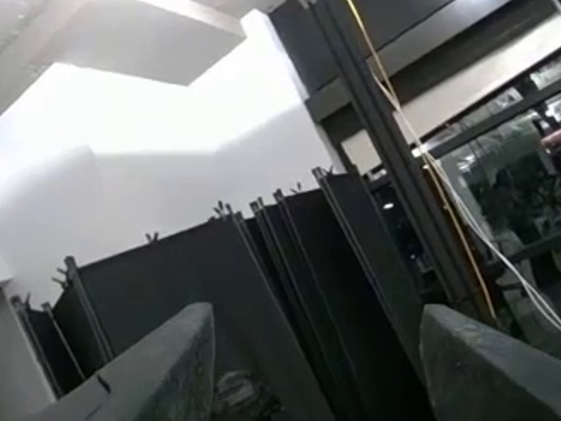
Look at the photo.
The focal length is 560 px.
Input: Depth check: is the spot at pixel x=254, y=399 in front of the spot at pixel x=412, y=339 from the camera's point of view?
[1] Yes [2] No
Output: 1
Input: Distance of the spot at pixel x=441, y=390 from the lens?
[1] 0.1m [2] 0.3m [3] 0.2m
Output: 1
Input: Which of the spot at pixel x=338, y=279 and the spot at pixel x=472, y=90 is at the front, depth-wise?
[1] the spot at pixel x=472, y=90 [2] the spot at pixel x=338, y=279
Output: 2
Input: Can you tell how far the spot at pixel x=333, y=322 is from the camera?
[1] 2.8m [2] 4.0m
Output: 1
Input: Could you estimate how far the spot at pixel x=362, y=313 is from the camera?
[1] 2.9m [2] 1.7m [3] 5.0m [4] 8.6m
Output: 1
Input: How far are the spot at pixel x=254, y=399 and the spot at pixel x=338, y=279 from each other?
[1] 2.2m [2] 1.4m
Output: 1
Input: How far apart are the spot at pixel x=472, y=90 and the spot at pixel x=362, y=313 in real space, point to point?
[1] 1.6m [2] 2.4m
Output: 1
